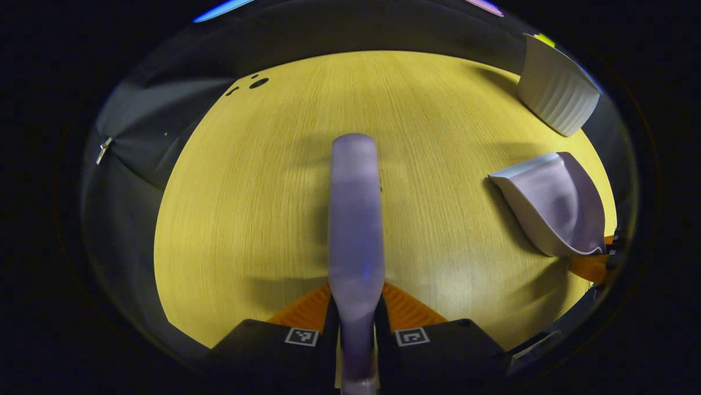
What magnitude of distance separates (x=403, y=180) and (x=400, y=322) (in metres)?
0.154

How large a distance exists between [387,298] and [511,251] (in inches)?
6.41

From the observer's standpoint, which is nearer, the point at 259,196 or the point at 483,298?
the point at 483,298

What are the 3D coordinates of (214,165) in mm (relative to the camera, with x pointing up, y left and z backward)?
(57, 213, -231)

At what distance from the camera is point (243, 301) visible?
6.14 inches

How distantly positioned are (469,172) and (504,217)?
76mm

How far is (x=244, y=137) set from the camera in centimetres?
24.5

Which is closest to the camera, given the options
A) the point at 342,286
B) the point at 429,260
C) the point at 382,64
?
the point at 342,286

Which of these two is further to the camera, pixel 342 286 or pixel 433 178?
pixel 433 178

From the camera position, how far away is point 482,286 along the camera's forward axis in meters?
0.136

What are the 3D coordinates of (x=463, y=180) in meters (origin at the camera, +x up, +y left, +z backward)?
(0.023, -0.130, -0.185)

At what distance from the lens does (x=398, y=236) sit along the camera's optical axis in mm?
171

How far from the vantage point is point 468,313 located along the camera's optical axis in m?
0.125

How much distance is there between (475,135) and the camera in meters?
0.209

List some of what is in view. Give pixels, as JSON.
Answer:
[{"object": "smooth lilac broom", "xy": [354, 220]}]

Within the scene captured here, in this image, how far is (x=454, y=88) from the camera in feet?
0.845

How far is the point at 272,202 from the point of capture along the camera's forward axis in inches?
7.75

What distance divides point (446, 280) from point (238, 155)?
1.039ft
